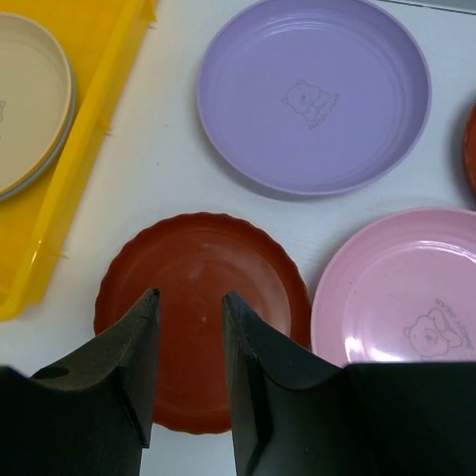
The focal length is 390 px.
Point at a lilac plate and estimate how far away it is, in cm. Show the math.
Location: (314, 94)
Opposite edges: (198, 97), (429, 97)
Size in pixels = 429 - 198 = 231 px
Physical size ~ 20.0 cm
Depth = focal length * physical size / size in pixels = 390 * 20.0 / 231 = 33.8 cm
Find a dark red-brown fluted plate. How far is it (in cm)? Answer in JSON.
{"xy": [190, 248], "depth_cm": 33.5}
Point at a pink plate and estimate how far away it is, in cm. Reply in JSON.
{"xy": [418, 288], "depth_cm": 31.4}
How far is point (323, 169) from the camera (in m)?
0.343
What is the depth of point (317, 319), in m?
0.301
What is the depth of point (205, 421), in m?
0.299
